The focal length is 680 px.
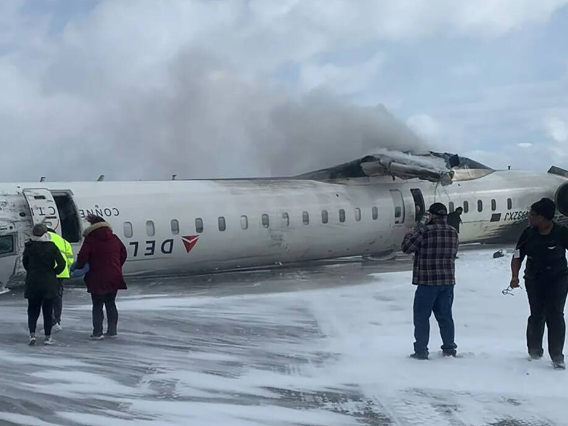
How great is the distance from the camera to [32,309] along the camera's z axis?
8639mm

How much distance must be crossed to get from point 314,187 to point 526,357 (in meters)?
10.9

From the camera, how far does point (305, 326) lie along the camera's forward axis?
32.6 feet

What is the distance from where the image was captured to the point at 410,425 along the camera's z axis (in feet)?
18.4

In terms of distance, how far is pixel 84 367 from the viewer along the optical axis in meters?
7.55

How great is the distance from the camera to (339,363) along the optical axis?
25.1ft

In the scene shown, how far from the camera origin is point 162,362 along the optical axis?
7.85 m

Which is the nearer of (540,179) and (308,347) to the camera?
(308,347)

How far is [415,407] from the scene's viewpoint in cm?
605

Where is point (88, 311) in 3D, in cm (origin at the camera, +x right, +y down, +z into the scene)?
(-338, 170, 1156)

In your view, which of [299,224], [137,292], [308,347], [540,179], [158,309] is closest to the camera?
[308,347]

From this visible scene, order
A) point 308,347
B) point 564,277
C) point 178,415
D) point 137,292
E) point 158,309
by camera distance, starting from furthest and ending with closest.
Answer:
point 137,292
point 158,309
point 308,347
point 564,277
point 178,415

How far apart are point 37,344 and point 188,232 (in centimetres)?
683

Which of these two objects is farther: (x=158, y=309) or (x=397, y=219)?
(x=397, y=219)

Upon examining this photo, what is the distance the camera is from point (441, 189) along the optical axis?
20025mm

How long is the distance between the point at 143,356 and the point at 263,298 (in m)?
4.81

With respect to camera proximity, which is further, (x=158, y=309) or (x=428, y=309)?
(x=158, y=309)

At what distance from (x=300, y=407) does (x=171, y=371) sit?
6.24ft

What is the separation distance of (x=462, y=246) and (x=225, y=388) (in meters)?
17.5

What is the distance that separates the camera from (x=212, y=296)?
520 inches

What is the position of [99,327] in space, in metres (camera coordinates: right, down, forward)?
(-2.52, 1.56, 9.13)

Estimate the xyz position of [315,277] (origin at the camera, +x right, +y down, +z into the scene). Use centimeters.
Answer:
(72, 152, 1608)

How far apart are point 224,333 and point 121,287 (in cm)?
162
